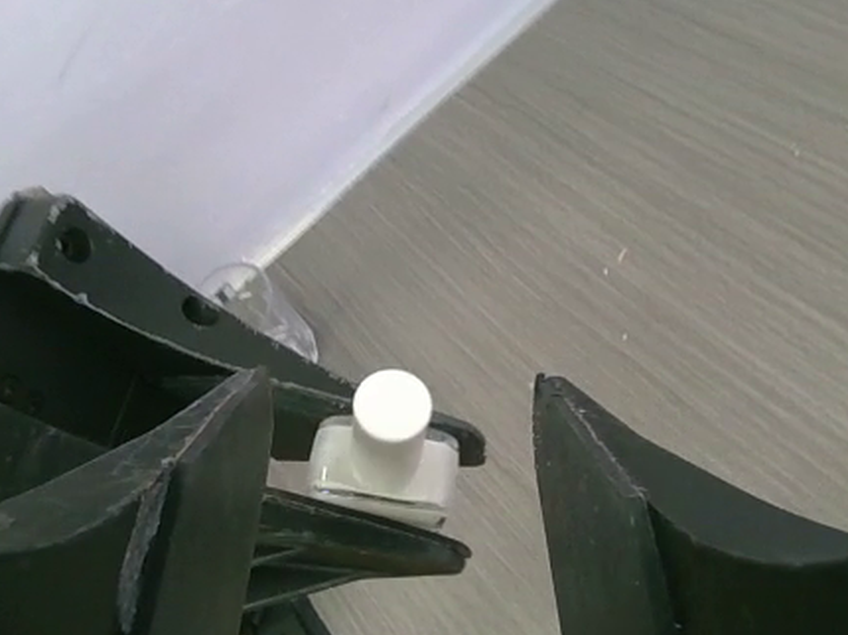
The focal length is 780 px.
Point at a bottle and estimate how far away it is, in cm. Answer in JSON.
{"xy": [379, 460], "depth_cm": 15.9}
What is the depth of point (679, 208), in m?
0.568
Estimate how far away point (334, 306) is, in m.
0.648
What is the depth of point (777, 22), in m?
0.613
